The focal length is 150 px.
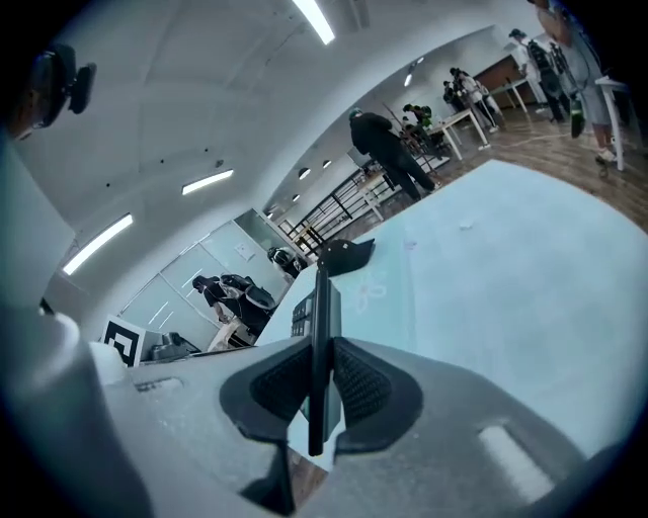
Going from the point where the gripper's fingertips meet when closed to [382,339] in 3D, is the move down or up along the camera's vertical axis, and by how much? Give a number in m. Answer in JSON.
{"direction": "down", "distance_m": 0.103}

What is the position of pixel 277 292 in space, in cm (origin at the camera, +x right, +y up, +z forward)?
(-121.4, -83.4, 365.4)

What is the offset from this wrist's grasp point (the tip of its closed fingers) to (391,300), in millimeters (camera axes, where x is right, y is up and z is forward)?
(153, -41, 218)

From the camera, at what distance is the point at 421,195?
204.0 centimetres

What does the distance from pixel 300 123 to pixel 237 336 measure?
4.19 m

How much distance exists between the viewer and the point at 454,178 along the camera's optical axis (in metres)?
1.78

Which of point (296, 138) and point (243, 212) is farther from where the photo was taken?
point (243, 212)

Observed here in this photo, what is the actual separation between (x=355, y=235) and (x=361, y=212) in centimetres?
97.9

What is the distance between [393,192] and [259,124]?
11.704ft

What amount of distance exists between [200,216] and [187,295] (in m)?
1.86

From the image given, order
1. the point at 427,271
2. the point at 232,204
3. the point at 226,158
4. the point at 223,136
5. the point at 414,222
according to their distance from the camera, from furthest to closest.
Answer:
the point at 232,204 > the point at 226,158 > the point at 223,136 > the point at 414,222 > the point at 427,271

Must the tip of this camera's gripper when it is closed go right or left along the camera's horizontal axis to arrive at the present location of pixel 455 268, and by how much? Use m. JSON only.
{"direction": "right", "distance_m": 0.263}

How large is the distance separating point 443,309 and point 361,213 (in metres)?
3.71

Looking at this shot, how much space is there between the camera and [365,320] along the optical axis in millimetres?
338

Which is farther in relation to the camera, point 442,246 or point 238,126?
point 238,126

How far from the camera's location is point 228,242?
319.9 centimetres

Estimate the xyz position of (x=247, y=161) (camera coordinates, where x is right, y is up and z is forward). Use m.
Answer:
(-2.139, 2.653, 3.445)

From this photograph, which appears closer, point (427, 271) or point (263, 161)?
point (427, 271)

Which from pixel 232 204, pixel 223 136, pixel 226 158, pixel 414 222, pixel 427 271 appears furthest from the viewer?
pixel 232 204

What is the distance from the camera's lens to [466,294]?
0.20m

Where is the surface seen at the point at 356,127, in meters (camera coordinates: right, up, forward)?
(0.384, 1.684, 1.582)

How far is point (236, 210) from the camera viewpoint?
363.7 cm

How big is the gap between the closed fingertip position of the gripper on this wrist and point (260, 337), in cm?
73.1

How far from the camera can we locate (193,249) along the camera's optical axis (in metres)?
2.55

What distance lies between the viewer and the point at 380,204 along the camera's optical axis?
326.4 centimetres

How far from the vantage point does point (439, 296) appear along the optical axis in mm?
241

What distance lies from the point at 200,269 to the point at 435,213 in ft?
11.72
